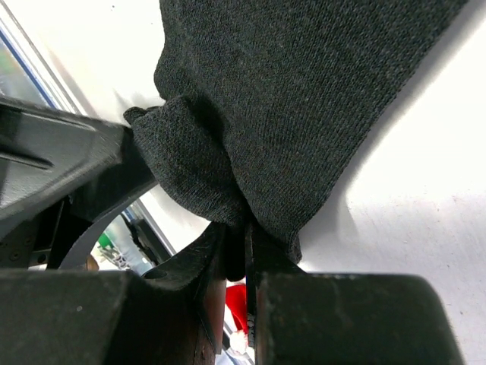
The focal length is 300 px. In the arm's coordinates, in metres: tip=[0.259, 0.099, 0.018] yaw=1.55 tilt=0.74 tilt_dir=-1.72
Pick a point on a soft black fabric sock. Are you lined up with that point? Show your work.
Soft black fabric sock: at (276, 87)
Going straight down, the gripper lands at: (250, 208)
Gap right in the image ≈ 0.014 m
Gap up in the image ≈ 0.073 m
Image right, in the arm's axes = (cos(yaw), sin(yaw)) = (cos(1.55), sin(1.55)) = (0.021, 1.000)
Image up, in the arm's axes = (-sin(yaw), cos(yaw)) = (-1.000, 0.021)
Move = gap right × image right + gap up × image up = 0.014 × (0.021, 1.000) + 0.073 × (-1.000, 0.021) = (-0.073, 0.016) m
New position = tip + move = (0.259, 0.099) + (-0.073, 0.016) = (0.186, 0.115) m
Distance to move = √((-0.073)² + 0.016²) = 0.075 m
Lined up (within 0.02 m)? 0.075 ≥ 0.02, so no
